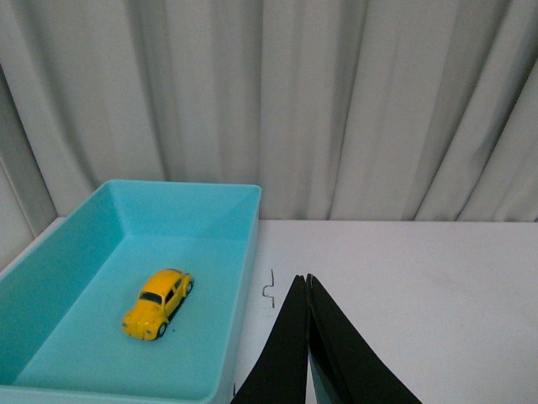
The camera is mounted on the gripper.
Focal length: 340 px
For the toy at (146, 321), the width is 45 millimetres.
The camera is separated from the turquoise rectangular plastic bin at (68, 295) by 420 millimetres.
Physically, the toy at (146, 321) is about 90 millimetres in length.
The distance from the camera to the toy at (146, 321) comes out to 373 millimetres.
